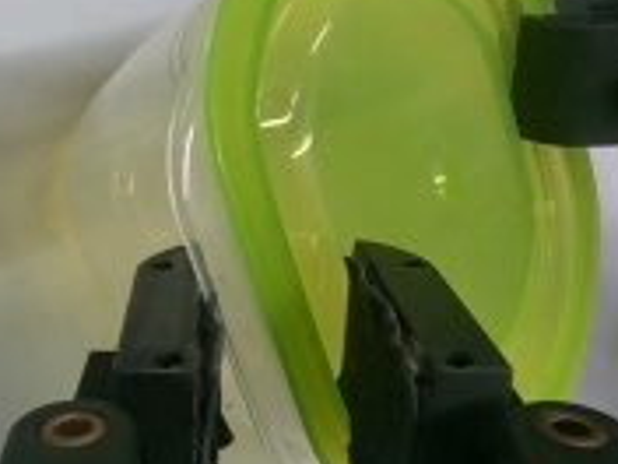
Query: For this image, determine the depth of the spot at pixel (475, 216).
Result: 0.150 m
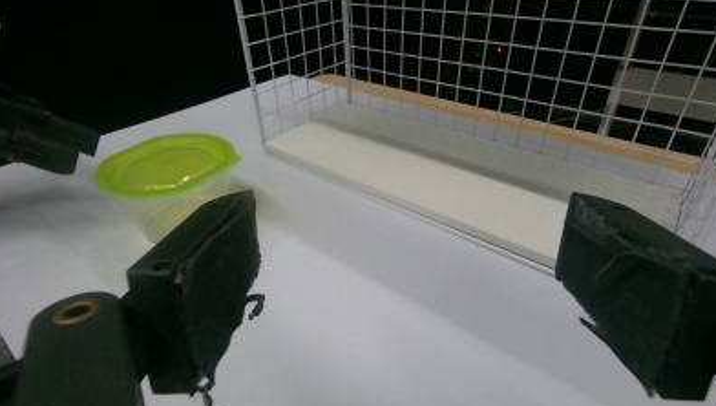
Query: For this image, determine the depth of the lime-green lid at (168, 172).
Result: 0.320 m
